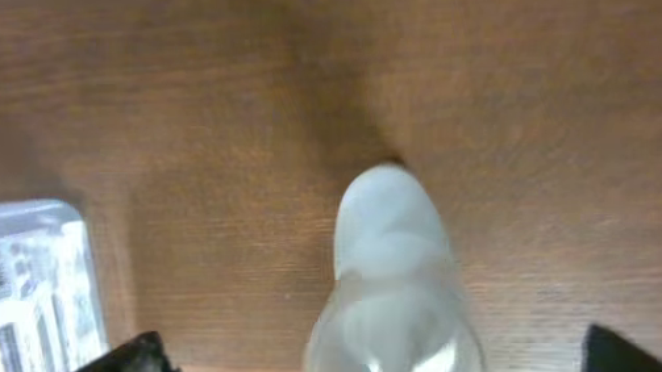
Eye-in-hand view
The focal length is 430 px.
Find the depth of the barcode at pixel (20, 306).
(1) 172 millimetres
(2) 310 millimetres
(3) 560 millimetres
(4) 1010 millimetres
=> 1
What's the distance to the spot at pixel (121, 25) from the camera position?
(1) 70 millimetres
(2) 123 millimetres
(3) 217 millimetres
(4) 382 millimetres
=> 3
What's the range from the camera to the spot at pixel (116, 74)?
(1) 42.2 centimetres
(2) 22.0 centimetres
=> 2
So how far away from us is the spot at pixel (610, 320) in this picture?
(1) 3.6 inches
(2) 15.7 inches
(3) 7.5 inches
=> 3
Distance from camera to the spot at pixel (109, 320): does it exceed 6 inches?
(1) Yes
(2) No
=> 1
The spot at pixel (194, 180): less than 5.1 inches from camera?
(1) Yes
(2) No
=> 2
